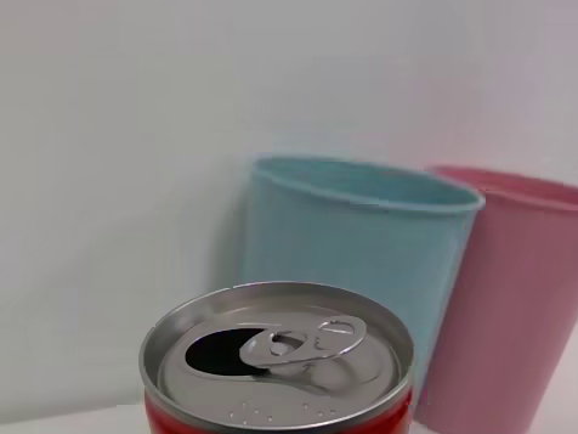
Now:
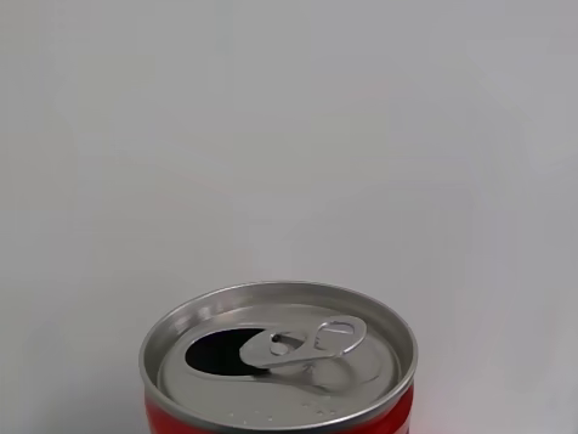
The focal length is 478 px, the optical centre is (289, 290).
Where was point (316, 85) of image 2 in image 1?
out of view
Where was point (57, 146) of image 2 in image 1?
out of view
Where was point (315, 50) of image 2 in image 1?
out of view
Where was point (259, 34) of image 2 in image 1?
out of view
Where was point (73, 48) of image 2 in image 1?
out of view
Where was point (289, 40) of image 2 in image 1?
out of view
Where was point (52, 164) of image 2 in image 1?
out of view
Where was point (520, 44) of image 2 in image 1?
out of view
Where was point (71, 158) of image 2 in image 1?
out of view
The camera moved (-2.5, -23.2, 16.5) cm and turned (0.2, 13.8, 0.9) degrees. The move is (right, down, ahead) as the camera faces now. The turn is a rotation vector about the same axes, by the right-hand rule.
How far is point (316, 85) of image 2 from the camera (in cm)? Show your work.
Match in image 1: out of view, so can't triangulate
Depth: about 18.8 cm
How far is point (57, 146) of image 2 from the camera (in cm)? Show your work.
Match in image 1: out of view, so can't triangulate
Depth: about 14.0 cm
